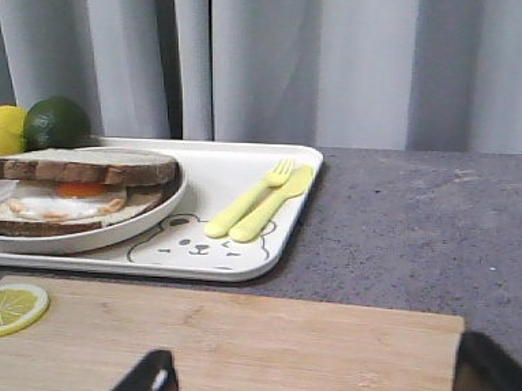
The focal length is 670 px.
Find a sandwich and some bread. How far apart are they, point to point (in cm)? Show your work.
Sandwich: at (71, 190), depth: about 58.2 cm
Bread: at (128, 168), depth: about 56.7 cm
Offset across the image: about 5.6 cm
Depth offset = 58.2 - 56.7 = 1.5 cm
Total distance = sqrt(offset across the image^2 + depth offset^2) = sqrt(5.6^2 + 1.5^2) = 5.8 cm
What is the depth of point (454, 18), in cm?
70.2
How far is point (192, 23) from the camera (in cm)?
73.1
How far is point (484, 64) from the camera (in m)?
0.720
